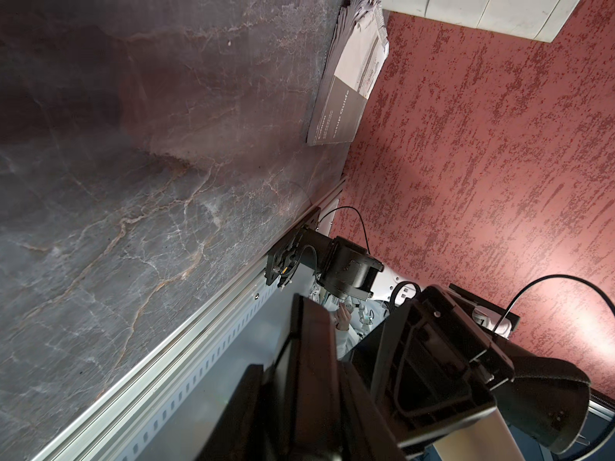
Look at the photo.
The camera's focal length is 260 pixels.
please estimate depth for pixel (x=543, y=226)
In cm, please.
59.6 cm
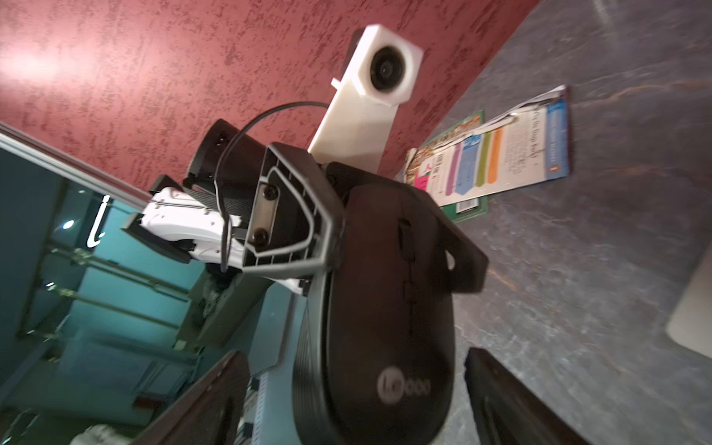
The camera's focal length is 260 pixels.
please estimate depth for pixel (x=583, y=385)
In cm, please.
23.7 cm
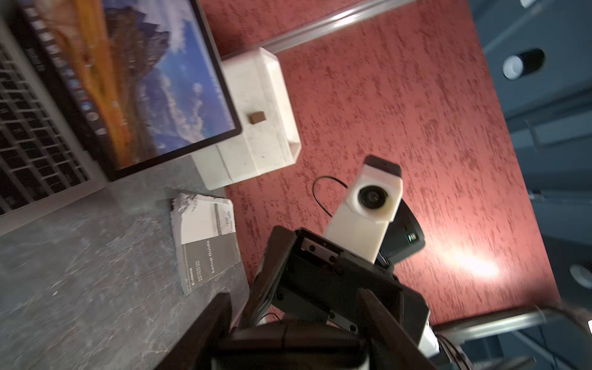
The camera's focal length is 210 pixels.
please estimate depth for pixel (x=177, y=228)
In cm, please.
40.3 cm
